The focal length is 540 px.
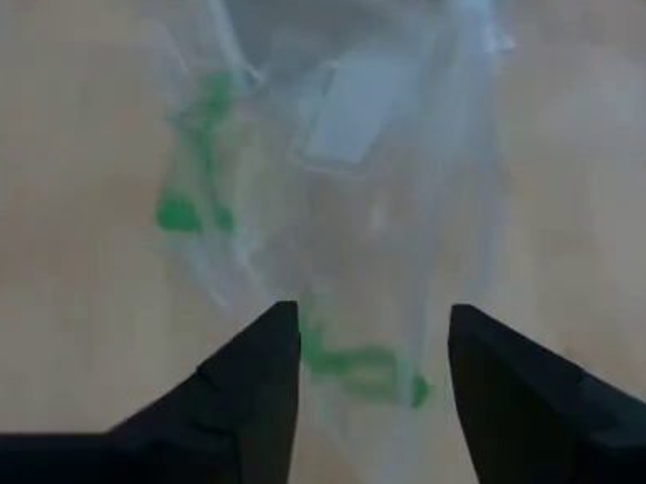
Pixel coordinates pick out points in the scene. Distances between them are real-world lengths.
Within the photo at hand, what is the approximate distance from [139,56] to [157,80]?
1.5 cm

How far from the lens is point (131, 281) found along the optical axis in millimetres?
219

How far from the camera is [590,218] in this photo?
28.5 cm

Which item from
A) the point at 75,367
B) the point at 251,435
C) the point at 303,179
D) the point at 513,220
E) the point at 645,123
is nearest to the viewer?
the point at 251,435

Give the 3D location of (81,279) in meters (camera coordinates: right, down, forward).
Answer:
(-0.097, 0.015, 0.214)

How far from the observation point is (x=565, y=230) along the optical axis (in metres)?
0.28

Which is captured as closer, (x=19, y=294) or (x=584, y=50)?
(x=19, y=294)

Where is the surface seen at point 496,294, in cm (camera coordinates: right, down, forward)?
(8.2, 2.5, 25.7)

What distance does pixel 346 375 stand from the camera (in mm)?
228

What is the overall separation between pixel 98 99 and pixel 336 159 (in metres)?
0.11

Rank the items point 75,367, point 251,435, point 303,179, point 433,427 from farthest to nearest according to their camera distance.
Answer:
point 303,179 → point 433,427 → point 75,367 → point 251,435

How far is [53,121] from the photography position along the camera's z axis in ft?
0.76

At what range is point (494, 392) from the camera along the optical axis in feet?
0.27

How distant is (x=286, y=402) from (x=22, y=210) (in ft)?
0.59

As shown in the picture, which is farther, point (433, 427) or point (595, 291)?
point (595, 291)

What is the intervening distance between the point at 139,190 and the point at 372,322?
116mm

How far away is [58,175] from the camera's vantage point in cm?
22.5

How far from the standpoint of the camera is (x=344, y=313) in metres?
0.24

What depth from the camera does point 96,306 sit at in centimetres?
21.2

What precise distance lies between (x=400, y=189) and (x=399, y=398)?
0.322 ft

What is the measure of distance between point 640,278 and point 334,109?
0.594 ft

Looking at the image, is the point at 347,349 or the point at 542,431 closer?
the point at 542,431

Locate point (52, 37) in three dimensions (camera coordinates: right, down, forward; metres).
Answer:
(-0.125, -0.094, 0.243)
